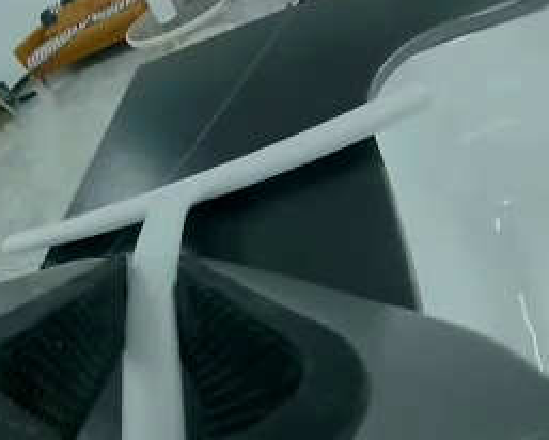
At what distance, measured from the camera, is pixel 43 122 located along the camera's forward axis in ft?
6.957

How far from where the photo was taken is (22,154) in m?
1.930

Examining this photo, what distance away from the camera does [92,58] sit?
2.598 metres

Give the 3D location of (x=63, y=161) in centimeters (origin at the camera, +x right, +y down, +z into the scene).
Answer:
(-130.3, -29.8, 173.2)

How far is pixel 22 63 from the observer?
90.97 inches

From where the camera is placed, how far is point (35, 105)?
7.864ft

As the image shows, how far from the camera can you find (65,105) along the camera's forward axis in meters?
2.174

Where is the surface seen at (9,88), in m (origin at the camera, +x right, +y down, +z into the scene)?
(-3.209, -1.432, 2.841)

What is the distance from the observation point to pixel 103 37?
2.182 meters

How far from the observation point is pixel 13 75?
9.552 ft

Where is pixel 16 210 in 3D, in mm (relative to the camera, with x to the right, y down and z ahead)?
(-1520, 55, 1593)

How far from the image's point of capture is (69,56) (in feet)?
7.620
